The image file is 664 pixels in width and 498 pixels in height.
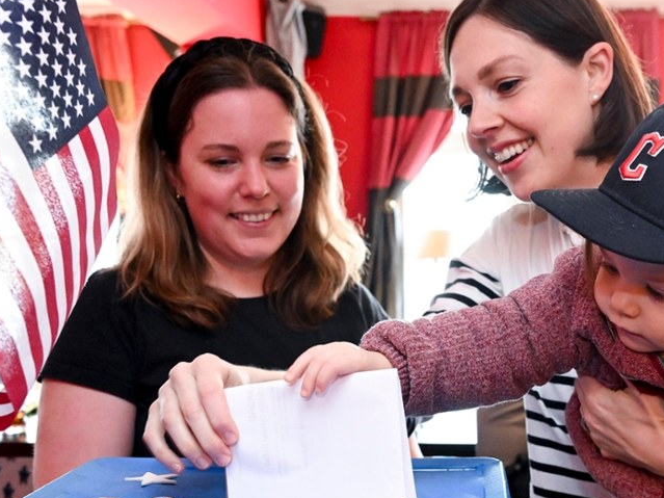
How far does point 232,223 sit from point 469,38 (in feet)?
1.71

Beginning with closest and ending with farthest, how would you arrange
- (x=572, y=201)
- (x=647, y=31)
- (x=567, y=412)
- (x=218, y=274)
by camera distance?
(x=572, y=201)
(x=567, y=412)
(x=218, y=274)
(x=647, y=31)

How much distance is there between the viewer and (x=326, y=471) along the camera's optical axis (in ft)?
2.48

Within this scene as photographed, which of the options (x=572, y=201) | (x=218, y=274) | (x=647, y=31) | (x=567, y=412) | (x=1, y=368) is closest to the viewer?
(x=572, y=201)

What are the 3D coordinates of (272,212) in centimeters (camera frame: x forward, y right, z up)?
(148, -10, 6)

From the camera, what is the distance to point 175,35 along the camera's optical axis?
4.66m

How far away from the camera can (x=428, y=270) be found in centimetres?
612

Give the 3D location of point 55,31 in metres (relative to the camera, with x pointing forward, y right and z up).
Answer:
(1.37, -0.44, 0.34)

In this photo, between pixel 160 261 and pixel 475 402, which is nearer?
pixel 475 402

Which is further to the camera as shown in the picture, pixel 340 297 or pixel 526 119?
pixel 340 297

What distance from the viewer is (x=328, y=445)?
76 centimetres

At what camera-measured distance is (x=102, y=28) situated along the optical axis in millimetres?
6074

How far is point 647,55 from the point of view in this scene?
5577 mm

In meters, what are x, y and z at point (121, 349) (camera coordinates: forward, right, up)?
(1.35, -0.33, -0.16)

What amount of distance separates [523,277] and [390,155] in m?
4.75

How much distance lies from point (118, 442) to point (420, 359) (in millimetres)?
620

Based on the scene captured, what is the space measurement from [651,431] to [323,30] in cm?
524

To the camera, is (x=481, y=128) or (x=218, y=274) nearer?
(x=481, y=128)

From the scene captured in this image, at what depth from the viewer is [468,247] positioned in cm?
133

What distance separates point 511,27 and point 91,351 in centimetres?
79

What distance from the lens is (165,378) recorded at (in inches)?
52.3

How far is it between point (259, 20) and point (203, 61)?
163 inches

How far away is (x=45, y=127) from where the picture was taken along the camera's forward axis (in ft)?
4.56
